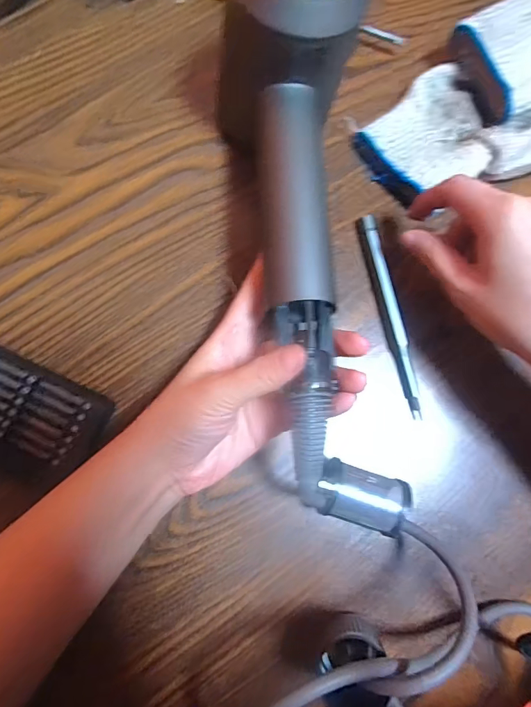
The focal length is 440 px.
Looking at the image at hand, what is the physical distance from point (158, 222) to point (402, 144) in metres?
0.170

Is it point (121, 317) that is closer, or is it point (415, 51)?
point (121, 317)

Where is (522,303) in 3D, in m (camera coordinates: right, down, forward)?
(0.126, -0.025, 0.214)

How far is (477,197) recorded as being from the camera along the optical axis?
227 mm

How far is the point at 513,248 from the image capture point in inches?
8.33

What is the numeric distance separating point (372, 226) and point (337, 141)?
72mm

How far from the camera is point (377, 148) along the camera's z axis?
29.2 centimetres

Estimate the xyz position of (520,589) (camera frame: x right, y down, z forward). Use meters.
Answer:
(0.159, 0.147, 0.272)

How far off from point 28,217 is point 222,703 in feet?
1.030

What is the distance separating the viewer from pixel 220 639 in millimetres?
255

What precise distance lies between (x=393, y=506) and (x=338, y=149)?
240 mm

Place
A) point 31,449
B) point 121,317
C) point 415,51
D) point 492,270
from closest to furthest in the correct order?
point 492,270, point 31,449, point 121,317, point 415,51

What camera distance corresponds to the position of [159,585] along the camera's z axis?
0.255 meters

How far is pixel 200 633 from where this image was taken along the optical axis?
10.03 inches

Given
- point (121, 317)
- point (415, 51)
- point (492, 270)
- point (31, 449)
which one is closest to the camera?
point (492, 270)

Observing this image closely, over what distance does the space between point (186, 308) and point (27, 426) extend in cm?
11.5

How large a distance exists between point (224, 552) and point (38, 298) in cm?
19.4

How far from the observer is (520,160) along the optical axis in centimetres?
29.0

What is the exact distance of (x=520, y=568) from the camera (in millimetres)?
273

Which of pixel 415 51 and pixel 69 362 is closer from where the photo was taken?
pixel 69 362

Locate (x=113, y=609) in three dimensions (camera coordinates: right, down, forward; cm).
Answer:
(-8.6, 14.5, 24.6)

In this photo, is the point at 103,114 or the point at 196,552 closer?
the point at 196,552

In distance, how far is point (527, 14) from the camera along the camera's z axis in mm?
287
